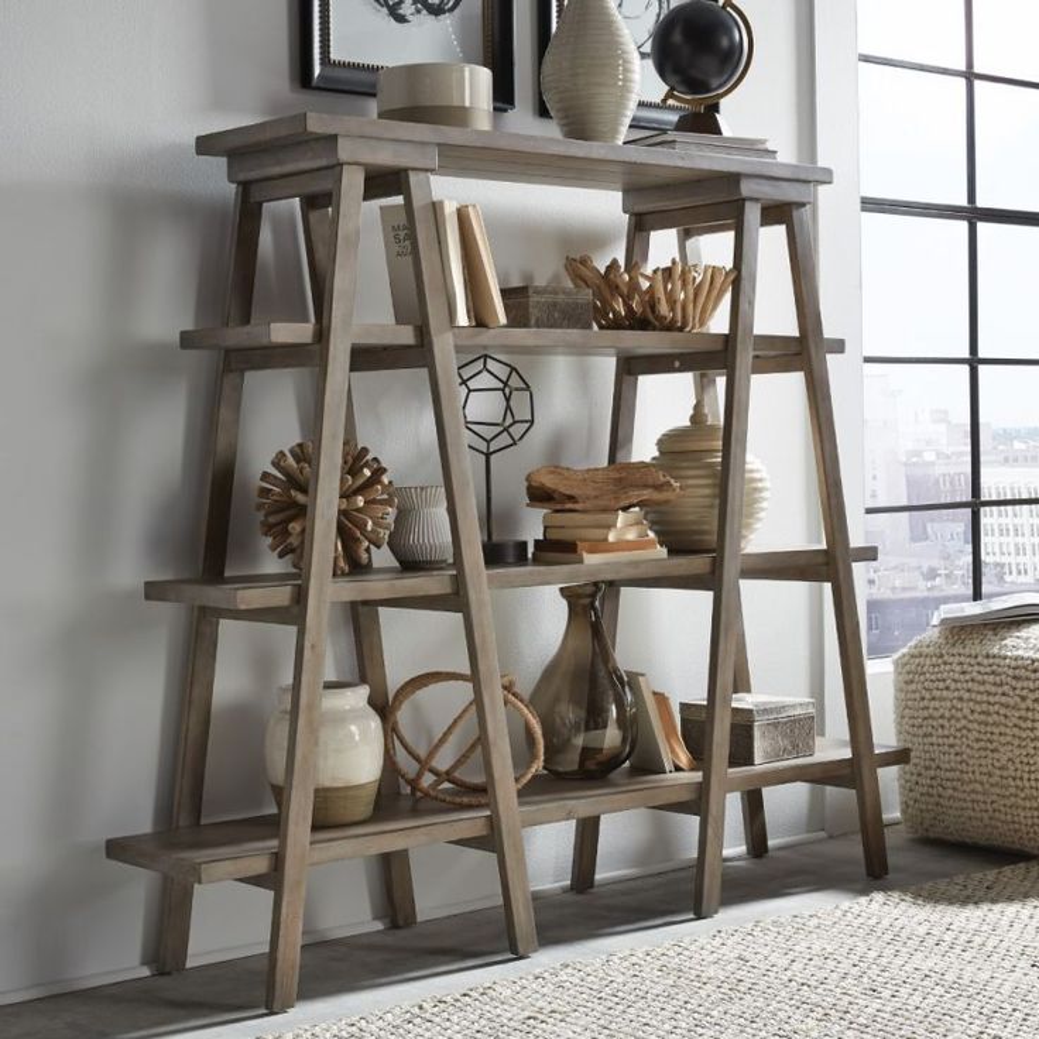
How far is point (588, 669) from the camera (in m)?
3.28
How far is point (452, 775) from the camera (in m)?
3.10
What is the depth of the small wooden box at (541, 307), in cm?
313.3
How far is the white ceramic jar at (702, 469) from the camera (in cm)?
339.6
